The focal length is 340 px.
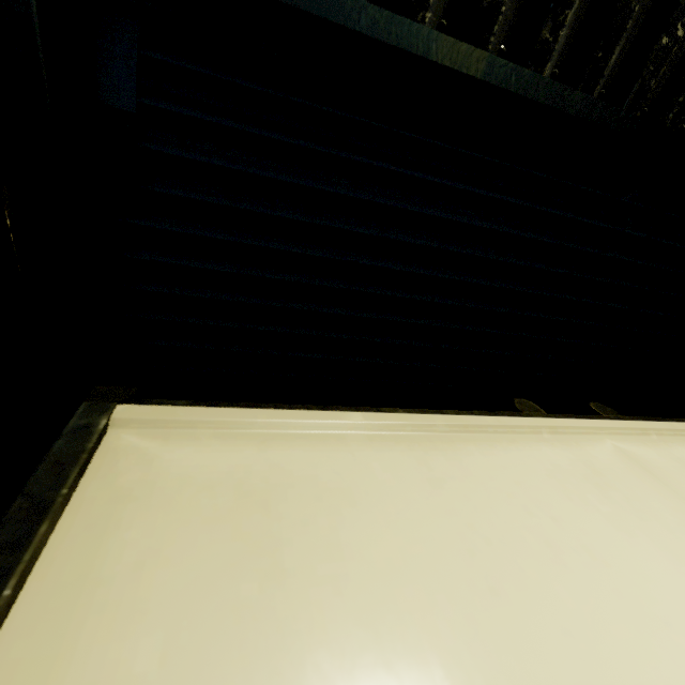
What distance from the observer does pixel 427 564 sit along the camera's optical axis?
0.54 meters

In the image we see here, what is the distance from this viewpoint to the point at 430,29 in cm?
70

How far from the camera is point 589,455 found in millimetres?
927

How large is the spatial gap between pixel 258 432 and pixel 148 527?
10.3 inches

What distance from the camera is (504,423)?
3.11ft

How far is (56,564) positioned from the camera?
17.1 inches

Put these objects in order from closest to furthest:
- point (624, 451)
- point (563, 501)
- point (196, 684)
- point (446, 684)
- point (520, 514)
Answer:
1. point (196, 684)
2. point (446, 684)
3. point (520, 514)
4. point (563, 501)
5. point (624, 451)

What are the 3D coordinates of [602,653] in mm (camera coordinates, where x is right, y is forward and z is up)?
(363, 479, -435)

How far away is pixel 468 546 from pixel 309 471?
1.00 ft

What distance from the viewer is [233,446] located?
68cm

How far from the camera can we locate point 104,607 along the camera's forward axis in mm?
406

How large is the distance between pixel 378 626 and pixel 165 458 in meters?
0.43

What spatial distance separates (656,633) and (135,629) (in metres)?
0.74

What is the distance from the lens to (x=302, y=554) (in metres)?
0.51

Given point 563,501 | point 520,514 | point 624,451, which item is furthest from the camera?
point 624,451

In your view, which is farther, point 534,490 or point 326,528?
point 534,490

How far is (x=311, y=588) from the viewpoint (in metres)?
0.47

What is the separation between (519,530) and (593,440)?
0.54 meters

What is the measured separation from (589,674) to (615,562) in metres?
0.25

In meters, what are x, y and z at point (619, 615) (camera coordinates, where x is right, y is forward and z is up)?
(0.43, 0.53, -0.43)

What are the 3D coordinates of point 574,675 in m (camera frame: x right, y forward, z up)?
(0.30, 0.45, -0.44)

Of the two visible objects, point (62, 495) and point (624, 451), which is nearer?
point (62, 495)

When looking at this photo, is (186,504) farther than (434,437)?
No
